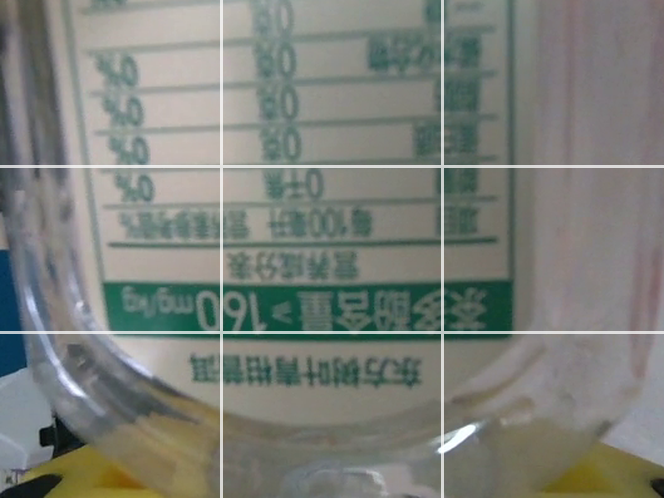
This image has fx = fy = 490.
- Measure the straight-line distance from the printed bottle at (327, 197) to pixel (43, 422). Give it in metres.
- That's roughly 0.390 metres.
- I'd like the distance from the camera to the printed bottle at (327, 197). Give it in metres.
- Close to 0.052 metres.
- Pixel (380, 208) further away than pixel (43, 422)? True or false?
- false
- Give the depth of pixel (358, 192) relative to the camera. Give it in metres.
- Roughly 0.051 metres from the viewpoint.
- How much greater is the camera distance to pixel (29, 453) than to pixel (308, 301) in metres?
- Close to 0.294 metres.
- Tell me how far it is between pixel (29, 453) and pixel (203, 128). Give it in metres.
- I get 0.388 metres.
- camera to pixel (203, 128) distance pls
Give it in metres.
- It's 0.052 metres away.
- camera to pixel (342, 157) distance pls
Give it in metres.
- The depth is 0.051 metres.
